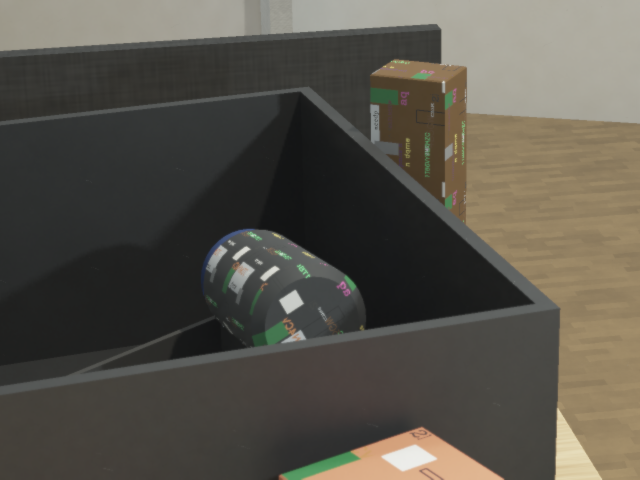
> Need the closer of the jar at pixel (277, 291) and point (309, 166) to the camera.
Out of the jar at pixel (277, 291) and point (309, 166), closest to the camera is the jar at pixel (277, 291).
> Need the closer of point (77, 347) and point (395, 198) to the camera.
Out of point (77, 347) and point (395, 198), closest to the camera is point (395, 198).
> Need the closer of point (188, 410) and point (291, 224) to the camera.
Out of point (188, 410) and point (291, 224), closest to the camera is point (188, 410).
> How far into the scene is point (408, 111), counting from the camera?
Relative to the camera, point (408, 111) sits at a depth of 105.2 centimeters.
> distance from camera to point (159, 305)?
Along the camera's viewing axis, point (159, 305) is 117.7 centimeters out.
> Say how far the jar at pixel (277, 291) is from point (77, 347).
The distance from the jar at pixel (277, 291) to point (77, 347) is 29.5 centimeters.
